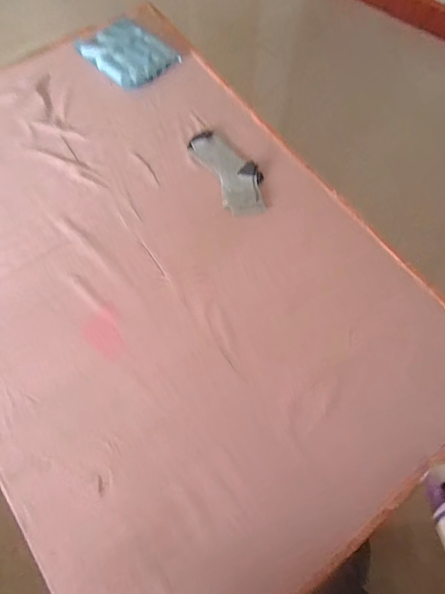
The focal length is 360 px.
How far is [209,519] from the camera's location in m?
0.664

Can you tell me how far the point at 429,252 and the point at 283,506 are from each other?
1.587 meters

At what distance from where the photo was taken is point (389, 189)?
184.2 cm

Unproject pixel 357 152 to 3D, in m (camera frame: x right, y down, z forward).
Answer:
(0.703, -0.754, 1.887)

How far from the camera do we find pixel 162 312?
2.618ft

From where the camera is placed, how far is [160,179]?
93.3cm

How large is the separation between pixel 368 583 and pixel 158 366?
2.793 feet

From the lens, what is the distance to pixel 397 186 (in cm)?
180.6

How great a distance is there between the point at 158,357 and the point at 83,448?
0.736 ft

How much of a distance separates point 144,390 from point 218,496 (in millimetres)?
243

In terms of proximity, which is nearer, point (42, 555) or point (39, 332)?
point (42, 555)

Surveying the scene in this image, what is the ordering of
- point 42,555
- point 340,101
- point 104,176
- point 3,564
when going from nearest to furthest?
1. point 42,555
2. point 104,176
3. point 3,564
4. point 340,101

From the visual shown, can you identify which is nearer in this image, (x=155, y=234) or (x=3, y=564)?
(x=155, y=234)

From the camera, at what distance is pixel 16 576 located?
3.370ft

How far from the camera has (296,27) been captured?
6.350 ft

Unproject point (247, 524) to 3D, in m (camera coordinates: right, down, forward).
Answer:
(0.045, 0.419, 0.668)

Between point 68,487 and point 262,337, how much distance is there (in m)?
0.482

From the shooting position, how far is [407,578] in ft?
3.139

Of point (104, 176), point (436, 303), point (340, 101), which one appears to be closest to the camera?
point (436, 303)

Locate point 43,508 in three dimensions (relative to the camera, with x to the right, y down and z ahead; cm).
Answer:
(-33.1, 38.9, 66.9)

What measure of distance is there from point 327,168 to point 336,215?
1.308m

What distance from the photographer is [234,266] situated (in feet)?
2.783

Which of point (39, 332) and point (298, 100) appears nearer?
point (39, 332)
